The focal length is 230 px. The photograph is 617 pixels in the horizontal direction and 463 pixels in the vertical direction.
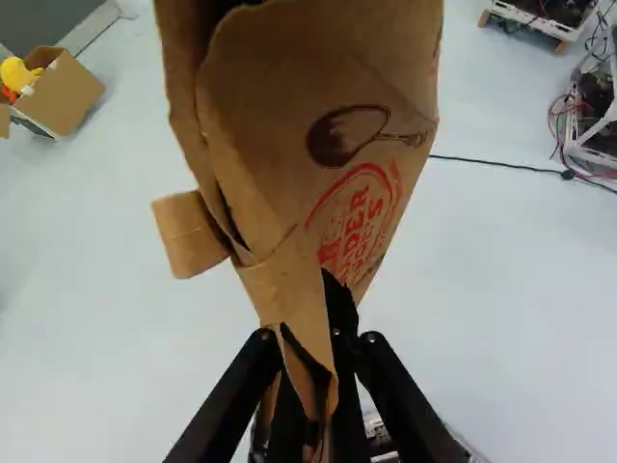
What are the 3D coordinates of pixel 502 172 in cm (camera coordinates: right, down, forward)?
(87.3, -31.9, 108.0)

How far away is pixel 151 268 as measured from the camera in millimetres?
1062

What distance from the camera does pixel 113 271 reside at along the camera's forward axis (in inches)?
42.34

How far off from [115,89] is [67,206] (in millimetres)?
948

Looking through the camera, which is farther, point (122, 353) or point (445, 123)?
point (445, 123)

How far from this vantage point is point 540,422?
0.714 m

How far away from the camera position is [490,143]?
1.218m

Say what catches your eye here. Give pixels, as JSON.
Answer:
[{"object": "bag", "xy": [271, 106]}]

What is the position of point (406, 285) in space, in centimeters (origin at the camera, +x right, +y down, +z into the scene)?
(35.3, 18.0, 91.9)

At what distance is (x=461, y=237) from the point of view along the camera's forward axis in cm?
97.5

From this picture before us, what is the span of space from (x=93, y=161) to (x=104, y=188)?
9.91 inches

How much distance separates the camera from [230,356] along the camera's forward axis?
0.891 m

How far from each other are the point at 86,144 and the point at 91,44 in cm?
124.8

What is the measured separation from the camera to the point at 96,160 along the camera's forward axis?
1.345 metres

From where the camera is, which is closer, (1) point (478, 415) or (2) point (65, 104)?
(1) point (478, 415)

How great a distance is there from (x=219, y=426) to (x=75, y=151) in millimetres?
2065

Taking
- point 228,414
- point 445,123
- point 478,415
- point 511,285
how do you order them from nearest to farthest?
point 228,414
point 478,415
point 511,285
point 445,123

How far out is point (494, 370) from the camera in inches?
30.84
